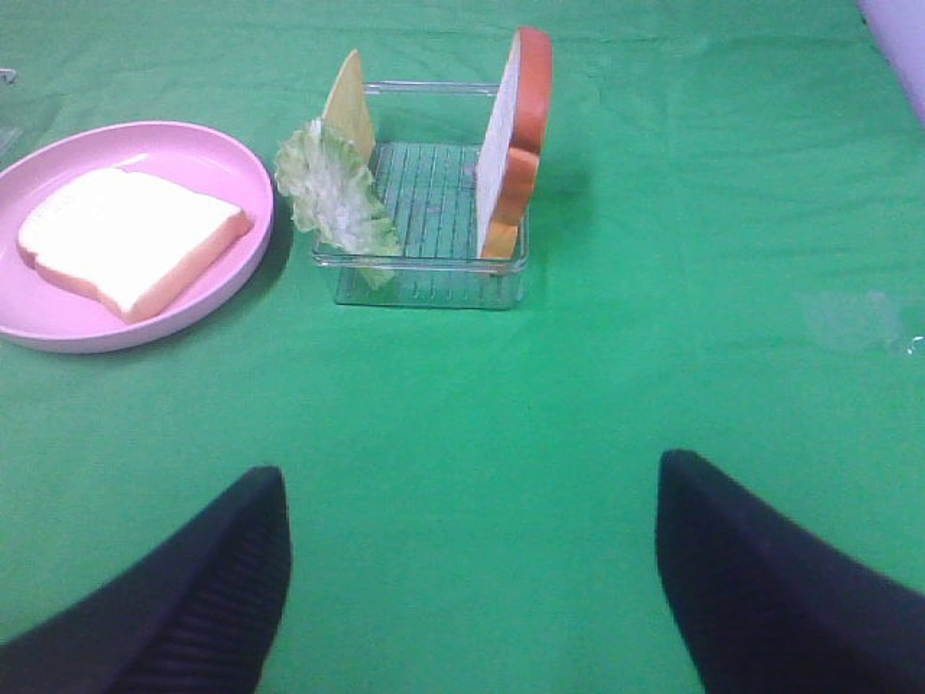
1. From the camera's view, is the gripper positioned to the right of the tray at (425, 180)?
yes
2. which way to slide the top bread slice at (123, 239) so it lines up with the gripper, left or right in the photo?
right
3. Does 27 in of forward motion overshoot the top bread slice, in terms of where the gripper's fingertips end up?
yes
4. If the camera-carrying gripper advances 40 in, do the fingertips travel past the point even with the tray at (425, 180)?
yes
